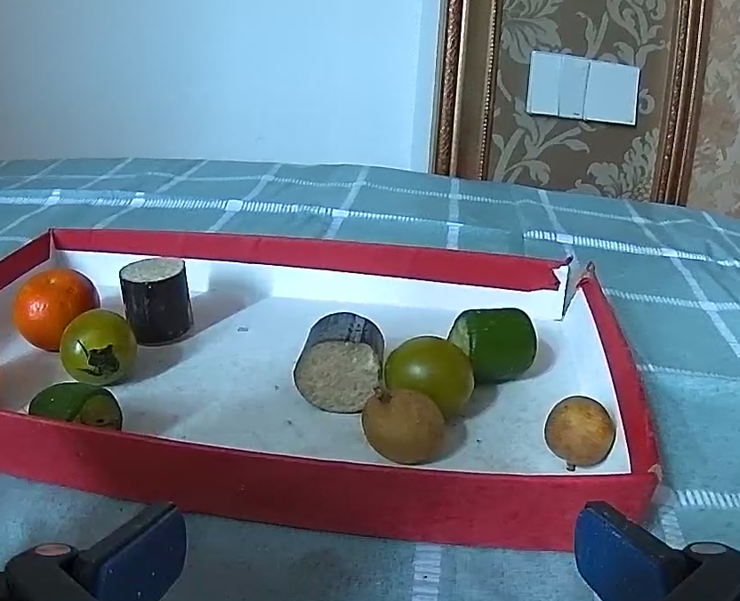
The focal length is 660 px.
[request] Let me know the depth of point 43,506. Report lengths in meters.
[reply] ~0.207 m
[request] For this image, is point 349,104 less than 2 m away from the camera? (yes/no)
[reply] Yes
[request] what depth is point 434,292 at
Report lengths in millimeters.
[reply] ~362 mm
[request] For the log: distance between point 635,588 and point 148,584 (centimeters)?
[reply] ~8.3 cm
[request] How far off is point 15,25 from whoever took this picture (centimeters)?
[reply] ~80.8 cm
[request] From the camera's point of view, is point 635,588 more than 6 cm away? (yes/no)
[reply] Yes
